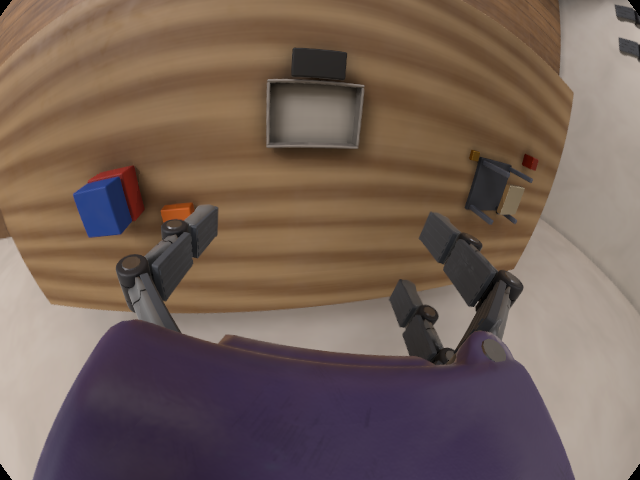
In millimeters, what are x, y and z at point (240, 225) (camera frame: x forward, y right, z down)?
(280, -98, -18)

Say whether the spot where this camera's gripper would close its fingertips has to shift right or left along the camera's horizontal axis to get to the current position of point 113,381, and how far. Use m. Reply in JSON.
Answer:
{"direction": "left", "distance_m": 0.024}

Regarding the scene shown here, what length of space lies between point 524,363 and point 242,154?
85.6 cm

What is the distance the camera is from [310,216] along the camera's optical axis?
11.51 inches

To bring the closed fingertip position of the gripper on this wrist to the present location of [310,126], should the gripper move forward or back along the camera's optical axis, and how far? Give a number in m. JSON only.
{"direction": "forward", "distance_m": 0.080}

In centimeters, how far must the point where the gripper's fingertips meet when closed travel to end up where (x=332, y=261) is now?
19.7

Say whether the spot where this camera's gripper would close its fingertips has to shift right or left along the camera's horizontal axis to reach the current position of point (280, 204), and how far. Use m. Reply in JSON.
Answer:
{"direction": "left", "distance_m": 0.045}

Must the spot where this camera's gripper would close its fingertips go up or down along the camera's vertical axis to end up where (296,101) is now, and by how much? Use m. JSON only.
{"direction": "up", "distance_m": 0.141}

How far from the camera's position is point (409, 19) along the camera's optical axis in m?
0.168

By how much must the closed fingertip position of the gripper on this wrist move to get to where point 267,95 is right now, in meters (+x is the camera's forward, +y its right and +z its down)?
(0.041, -0.047, -0.136)

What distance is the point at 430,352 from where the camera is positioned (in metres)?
0.106

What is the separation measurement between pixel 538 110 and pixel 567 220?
5.979 feet

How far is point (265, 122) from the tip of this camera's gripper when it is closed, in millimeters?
152

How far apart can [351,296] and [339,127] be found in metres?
0.274

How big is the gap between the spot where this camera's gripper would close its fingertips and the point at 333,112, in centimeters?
15.5

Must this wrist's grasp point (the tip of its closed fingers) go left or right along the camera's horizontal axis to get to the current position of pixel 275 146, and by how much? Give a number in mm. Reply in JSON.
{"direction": "left", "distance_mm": 42}

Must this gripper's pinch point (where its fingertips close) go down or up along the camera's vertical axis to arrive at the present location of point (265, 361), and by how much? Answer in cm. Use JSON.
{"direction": "down", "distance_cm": 1.7}

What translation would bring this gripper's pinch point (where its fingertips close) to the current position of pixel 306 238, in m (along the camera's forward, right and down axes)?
(0.163, -0.016, -0.002)

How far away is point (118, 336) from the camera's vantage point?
0.076ft

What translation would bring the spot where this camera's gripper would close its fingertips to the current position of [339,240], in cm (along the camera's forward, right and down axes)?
(17.5, 2.9, 0.0)
